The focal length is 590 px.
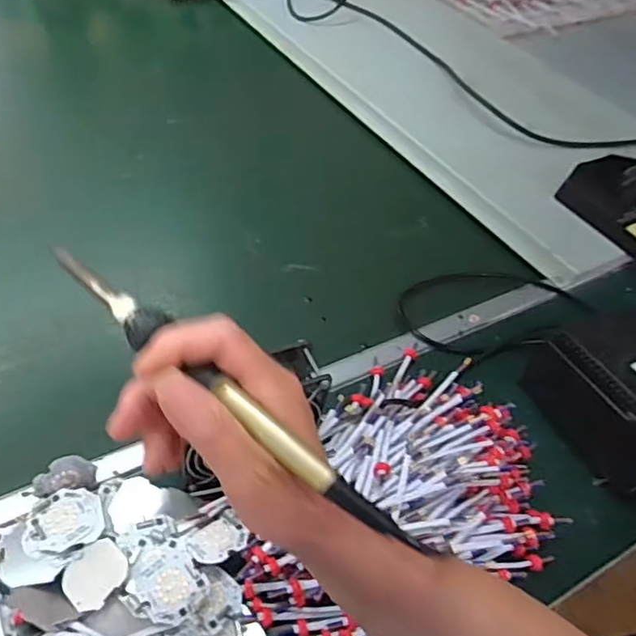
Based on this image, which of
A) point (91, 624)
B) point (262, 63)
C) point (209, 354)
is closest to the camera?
point (209, 354)

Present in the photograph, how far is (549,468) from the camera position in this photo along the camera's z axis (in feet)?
1.998

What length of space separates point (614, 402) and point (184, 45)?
3.625 ft

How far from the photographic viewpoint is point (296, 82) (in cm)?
108.8

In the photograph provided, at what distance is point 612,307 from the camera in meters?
0.773

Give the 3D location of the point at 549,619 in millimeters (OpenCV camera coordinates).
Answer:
(135, 178, 356)

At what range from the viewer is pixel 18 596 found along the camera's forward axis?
0.399 m

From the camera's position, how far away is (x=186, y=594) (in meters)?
0.412

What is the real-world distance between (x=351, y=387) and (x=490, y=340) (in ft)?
0.605

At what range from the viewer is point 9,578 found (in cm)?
40.5

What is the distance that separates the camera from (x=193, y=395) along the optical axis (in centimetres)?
23.8

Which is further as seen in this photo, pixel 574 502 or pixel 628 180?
pixel 628 180

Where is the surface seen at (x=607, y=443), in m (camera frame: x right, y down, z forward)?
(0.259, 0.115, 0.558)

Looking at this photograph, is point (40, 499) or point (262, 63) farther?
point (262, 63)

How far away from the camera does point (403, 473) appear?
478mm

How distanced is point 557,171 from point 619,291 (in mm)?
181

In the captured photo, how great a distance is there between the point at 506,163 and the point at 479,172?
0.051 m

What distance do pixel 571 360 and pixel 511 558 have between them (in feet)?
0.619

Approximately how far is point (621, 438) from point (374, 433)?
0.726 ft

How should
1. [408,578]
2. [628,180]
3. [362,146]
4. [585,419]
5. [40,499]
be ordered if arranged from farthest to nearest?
[362,146]
[628,180]
[585,419]
[40,499]
[408,578]

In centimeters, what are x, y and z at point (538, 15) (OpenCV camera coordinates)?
(44.2, -61.4, 126.8)

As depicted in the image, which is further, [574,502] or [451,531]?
[574,502]

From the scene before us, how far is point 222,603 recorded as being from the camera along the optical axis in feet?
1.373
